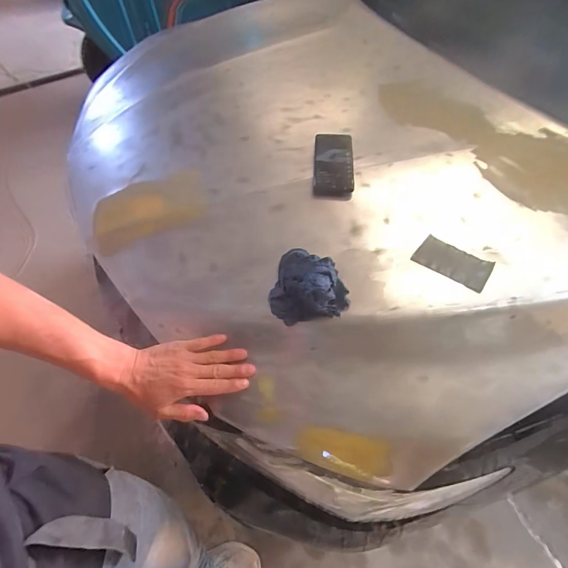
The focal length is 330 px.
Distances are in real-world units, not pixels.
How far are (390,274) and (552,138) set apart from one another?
0.581 m

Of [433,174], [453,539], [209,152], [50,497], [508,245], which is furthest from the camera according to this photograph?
[453,539]

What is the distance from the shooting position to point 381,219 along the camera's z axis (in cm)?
61.2

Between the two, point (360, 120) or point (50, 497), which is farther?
point (360, 120)

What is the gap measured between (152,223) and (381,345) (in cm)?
47.8

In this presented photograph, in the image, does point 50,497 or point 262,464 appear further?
point 262,464

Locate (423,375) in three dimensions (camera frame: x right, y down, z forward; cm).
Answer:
(20.2, 13.3, 48.0)

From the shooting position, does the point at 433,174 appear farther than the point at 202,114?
No

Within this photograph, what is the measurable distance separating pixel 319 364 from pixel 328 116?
0.592m

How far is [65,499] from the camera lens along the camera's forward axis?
1.398 feet

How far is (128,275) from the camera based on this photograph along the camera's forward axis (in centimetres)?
61.5

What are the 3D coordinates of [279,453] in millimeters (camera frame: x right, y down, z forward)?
(-8, 341, 669)

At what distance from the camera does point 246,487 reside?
733mm

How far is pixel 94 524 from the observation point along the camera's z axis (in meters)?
0.409

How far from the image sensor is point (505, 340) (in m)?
0.496

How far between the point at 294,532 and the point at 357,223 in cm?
68.9

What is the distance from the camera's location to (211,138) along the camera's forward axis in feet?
2.433

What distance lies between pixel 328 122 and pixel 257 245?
379 mm

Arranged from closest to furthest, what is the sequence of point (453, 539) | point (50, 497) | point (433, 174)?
point (50, 497)
point (433, 174)
point (453, 539)

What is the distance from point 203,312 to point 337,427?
10.69 inches

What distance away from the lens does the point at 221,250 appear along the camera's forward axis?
0.602 metres

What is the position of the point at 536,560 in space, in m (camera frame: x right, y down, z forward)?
(0.885, 0.970, 1.166)

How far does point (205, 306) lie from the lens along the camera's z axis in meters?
0.554
